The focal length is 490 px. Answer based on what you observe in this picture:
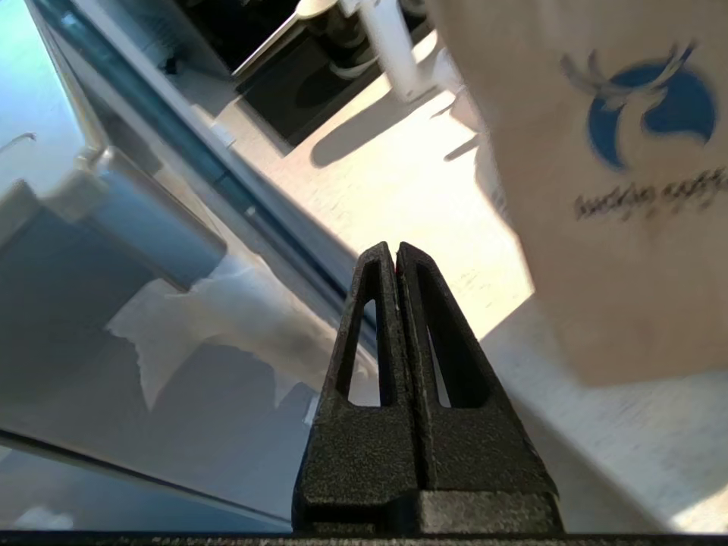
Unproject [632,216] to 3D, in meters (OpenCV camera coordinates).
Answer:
(0.122, -0.026, 0.225)

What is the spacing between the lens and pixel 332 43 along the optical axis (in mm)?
672

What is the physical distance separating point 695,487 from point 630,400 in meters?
0.06

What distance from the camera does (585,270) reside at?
249 millimetres

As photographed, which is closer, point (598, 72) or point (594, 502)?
point (598, 72)

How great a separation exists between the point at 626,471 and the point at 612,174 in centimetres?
18.1

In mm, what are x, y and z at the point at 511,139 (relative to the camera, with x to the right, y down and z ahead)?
(68, -62, 227)

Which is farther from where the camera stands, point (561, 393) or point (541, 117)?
point (561, 393)

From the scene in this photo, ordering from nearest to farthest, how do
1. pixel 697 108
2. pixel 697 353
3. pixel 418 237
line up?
1. pixel 697 108
2. pixel 697 353
3. pixel 418 237

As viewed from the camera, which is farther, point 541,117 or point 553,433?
point 553,433

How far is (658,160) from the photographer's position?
20.8 cm

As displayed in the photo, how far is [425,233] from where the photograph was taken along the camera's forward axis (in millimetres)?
432

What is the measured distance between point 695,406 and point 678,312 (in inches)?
2.99

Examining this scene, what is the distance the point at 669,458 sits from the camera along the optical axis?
0.28m

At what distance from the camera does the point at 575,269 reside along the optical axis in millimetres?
250

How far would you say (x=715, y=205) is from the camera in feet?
0.69

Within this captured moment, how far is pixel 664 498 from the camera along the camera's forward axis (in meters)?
0.28

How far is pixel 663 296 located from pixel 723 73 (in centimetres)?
11.0

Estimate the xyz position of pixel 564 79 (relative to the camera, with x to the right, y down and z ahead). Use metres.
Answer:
(0.084, -0.081, 0.205)

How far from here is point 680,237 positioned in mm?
224

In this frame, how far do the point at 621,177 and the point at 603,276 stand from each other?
54 mm

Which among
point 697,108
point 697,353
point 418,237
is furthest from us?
point 418,237
